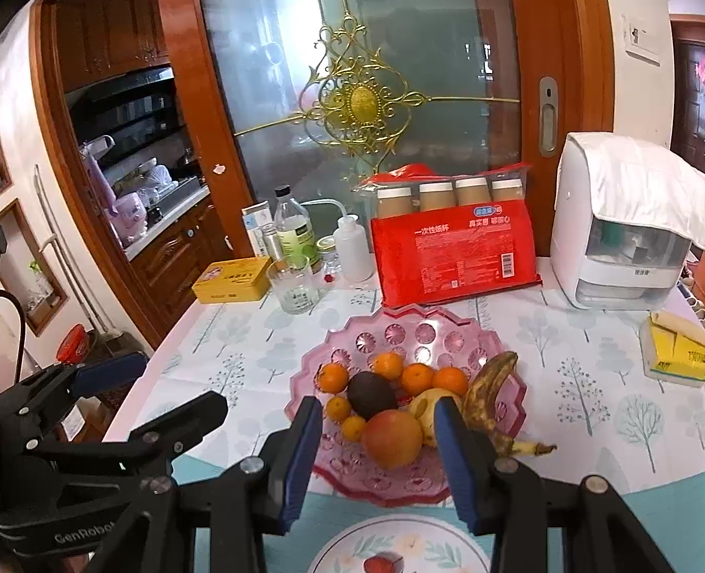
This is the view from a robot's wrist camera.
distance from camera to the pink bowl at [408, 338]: 0.439 m
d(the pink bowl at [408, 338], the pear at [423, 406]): 0.129 m
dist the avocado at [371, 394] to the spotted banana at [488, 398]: 0.135 m
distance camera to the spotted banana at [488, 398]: 0.295 m
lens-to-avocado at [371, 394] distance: 0.355 m
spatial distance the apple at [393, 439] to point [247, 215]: 0.608 m
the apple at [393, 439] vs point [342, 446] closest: the apple at [393, 439]
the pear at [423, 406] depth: 0.323 m
